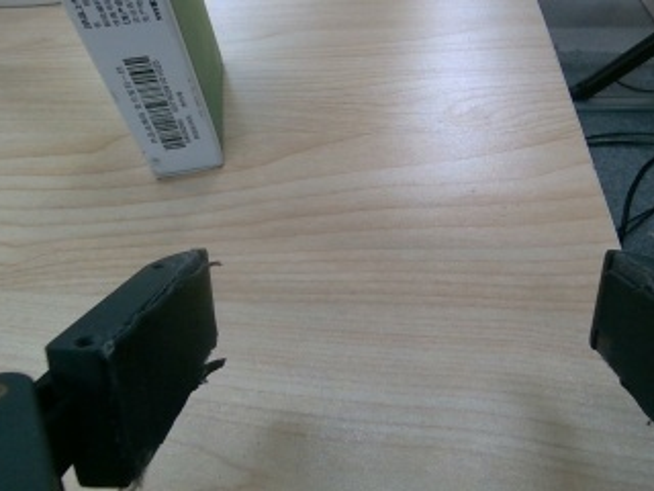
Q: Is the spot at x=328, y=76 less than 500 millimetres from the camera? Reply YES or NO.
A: YES
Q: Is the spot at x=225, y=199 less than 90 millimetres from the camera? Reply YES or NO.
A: NO
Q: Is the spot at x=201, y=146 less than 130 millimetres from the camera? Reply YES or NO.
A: NO
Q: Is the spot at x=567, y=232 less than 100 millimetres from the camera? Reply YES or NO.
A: NO
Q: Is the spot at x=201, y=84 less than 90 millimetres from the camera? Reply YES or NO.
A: NO
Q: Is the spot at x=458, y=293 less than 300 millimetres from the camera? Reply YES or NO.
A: YES
